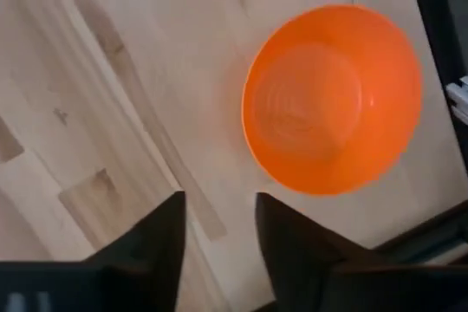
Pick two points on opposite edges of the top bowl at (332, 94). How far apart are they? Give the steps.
True size ≈ 12.9 cm
Opposite edges: (243, 100), (420, 100)
Size in pixels = 420 − 243 = 177 px
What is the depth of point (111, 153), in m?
0.220
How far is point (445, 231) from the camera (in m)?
0.250
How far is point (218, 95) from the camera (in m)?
0.221
